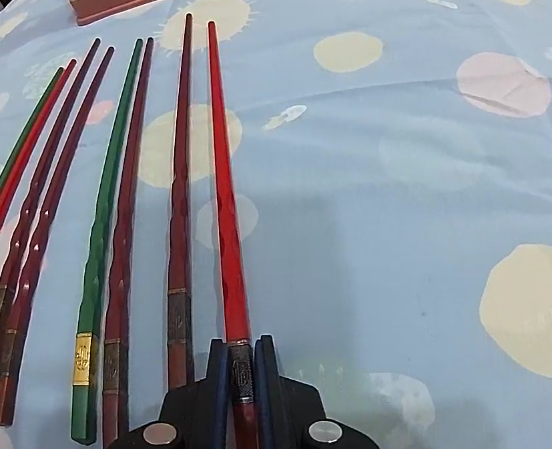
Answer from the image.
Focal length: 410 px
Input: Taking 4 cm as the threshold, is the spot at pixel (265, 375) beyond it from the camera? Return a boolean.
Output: True
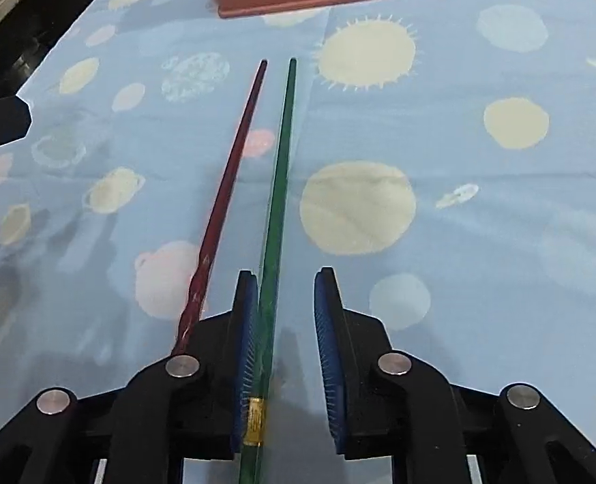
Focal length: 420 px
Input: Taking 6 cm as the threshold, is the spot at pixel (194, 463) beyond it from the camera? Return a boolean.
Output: True
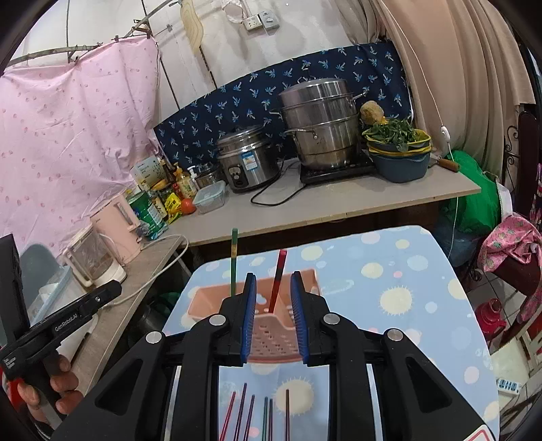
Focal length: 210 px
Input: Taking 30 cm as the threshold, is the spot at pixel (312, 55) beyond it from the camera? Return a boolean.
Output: True
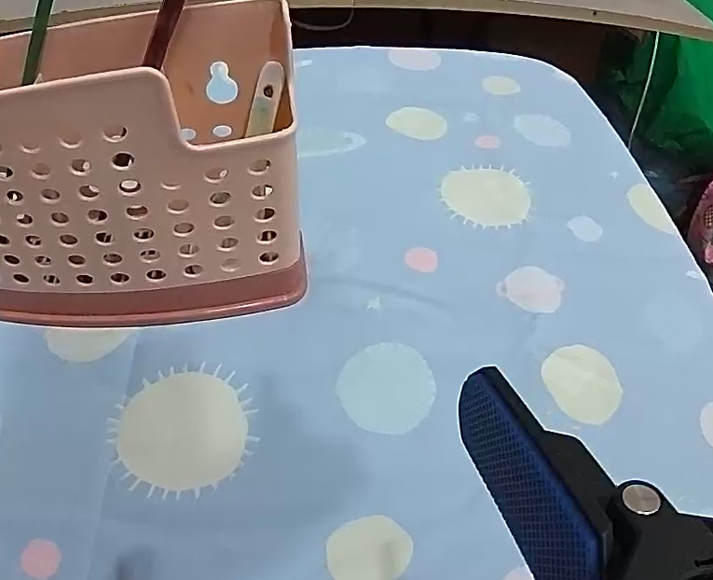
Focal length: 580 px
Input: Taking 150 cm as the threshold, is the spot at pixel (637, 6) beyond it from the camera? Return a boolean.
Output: False
